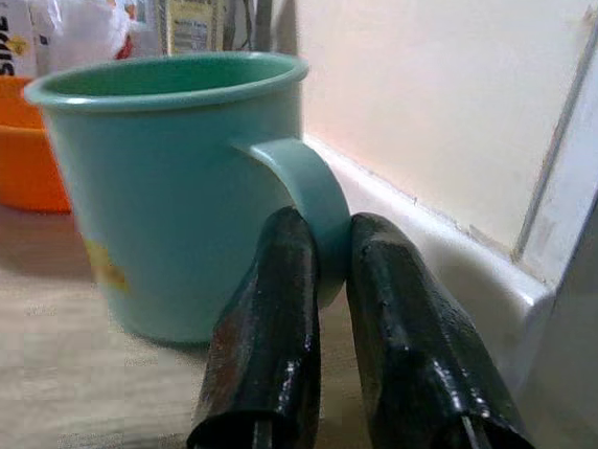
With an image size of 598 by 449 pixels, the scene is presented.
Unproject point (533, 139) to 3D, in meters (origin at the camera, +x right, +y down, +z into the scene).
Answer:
(0.074, -0.027, 0.132)

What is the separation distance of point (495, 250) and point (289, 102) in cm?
8.8

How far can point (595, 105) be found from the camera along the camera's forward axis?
11.4cm

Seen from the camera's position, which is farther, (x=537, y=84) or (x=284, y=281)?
(x=537, y=84)

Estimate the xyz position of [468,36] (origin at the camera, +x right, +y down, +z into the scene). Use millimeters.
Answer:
(64, -71, 157)

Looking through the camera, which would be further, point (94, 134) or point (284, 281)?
point (94, 134)

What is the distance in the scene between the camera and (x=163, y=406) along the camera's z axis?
0.349 ft

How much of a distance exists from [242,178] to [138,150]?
2.6 cm

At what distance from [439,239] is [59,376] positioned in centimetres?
13.5

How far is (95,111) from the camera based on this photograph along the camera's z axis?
98mm

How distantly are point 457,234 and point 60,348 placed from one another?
0.452 feet

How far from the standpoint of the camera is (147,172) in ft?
0.340

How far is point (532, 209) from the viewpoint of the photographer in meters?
0.133

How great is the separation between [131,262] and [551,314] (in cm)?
12.5

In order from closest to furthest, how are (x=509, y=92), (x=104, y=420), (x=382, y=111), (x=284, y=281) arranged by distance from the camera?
(x=284, y=281), (x=104, y=420), (x=509, y=92), (x=382, y=111)

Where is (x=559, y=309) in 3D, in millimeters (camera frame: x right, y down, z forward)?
(78, 25, 127)

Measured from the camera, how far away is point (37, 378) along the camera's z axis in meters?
0.110

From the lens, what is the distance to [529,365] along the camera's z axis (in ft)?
0.431

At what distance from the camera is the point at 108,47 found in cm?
32.4

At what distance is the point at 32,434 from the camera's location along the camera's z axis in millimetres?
95

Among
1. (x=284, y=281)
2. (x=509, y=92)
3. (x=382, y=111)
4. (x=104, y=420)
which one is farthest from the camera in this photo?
(x=382, y=111)

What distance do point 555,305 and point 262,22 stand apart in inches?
16.27

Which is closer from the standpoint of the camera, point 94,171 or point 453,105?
point 94,171
